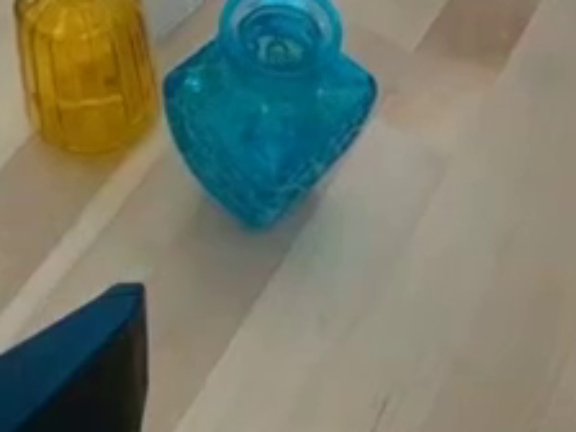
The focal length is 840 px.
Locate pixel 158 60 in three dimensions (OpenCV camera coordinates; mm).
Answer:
(-70, -84, 447)

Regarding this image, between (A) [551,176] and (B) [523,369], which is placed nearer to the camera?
(B) [523,369]

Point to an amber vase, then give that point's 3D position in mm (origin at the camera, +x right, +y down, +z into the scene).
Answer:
[81,37], at (-88, -76, 349)

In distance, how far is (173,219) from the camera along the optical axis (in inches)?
16.12

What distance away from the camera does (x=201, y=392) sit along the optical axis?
1.233 ft

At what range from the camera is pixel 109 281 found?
39.2 cm

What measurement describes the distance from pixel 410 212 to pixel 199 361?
0.131 meters

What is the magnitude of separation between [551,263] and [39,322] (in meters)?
0.251

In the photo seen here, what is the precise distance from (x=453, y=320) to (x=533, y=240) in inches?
2.52

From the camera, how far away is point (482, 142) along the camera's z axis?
1.474ft

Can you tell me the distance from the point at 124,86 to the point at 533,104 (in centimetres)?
22.8

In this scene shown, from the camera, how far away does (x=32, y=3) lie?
0.342m

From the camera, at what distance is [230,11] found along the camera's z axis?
312mm

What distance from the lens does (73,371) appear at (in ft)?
0.261

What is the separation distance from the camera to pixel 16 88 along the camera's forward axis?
0.431 meters

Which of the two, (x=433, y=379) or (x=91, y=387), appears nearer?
(x=91, y=387)

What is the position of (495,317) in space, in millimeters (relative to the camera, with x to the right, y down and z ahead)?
(100, 49, 407)

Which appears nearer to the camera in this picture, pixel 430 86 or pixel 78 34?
pixel 78 34
